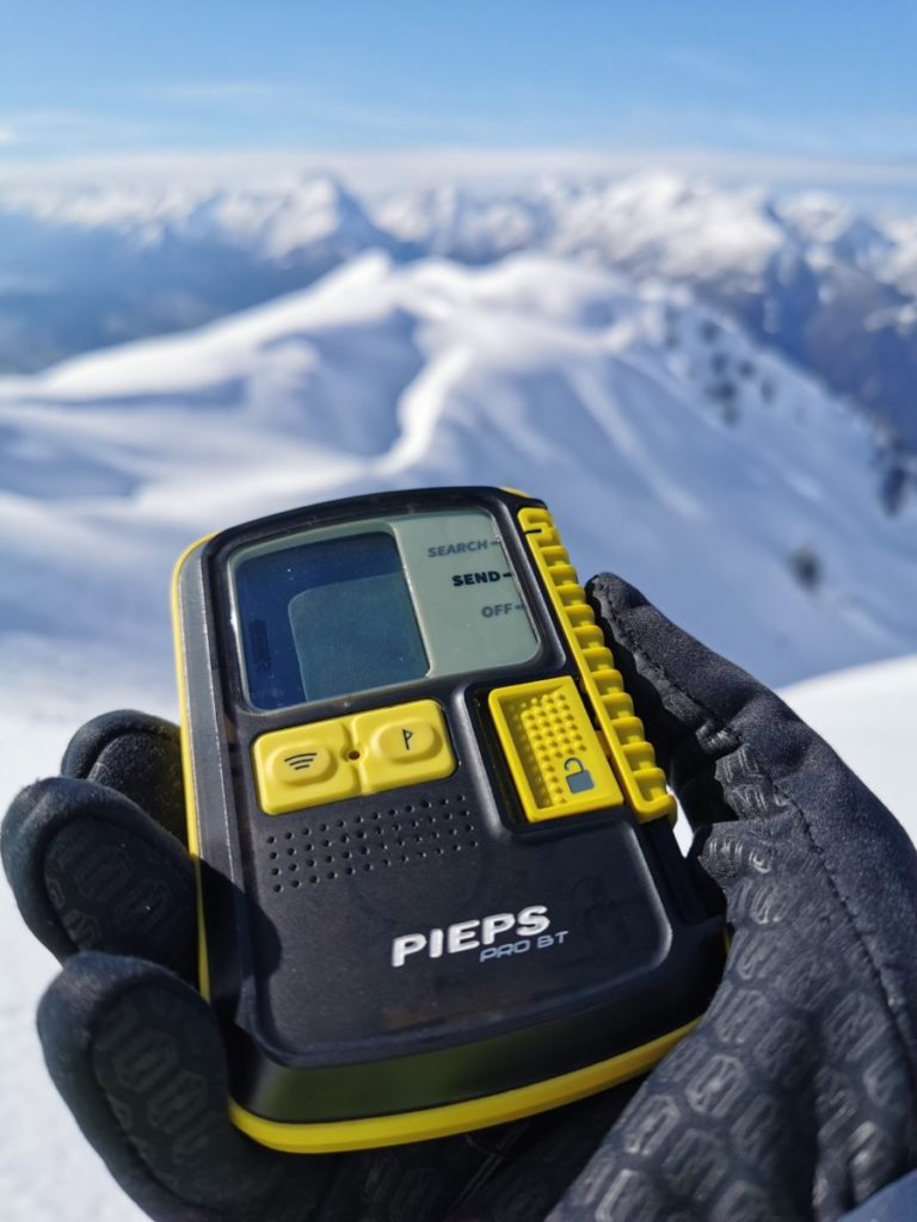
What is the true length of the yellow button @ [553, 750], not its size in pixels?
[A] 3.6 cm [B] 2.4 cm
[B]
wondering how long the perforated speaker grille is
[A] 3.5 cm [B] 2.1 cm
[A]
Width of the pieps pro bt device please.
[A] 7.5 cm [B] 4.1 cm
[A]
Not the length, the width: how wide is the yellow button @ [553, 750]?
1.6 cm
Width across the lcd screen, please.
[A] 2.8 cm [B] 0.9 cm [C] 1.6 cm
[A]
